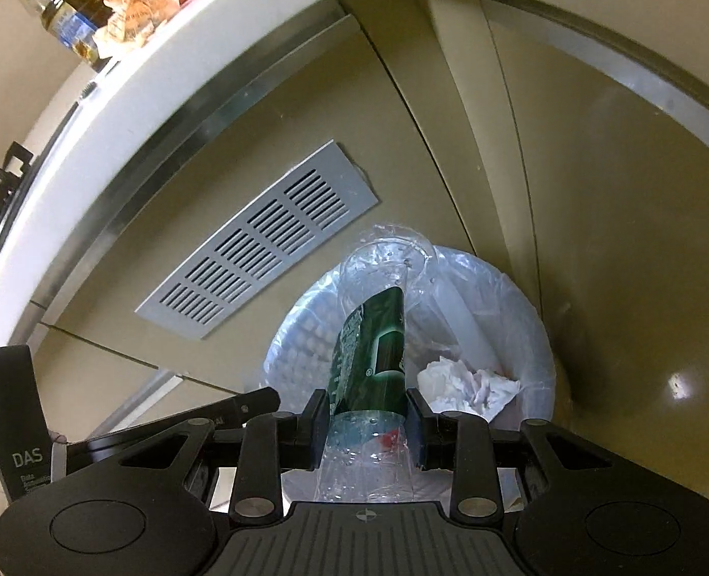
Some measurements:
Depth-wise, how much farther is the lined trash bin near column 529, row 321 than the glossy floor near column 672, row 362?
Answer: Looks like 0.096 metres.
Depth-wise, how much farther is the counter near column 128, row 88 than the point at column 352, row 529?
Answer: Looks like 0.104 metres.
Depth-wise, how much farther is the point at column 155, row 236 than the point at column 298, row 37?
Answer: Looks like 0.066 metres.
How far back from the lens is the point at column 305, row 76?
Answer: It's roughly 0.210 metres from the lens.
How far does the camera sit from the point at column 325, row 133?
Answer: Around 0.247 metres.
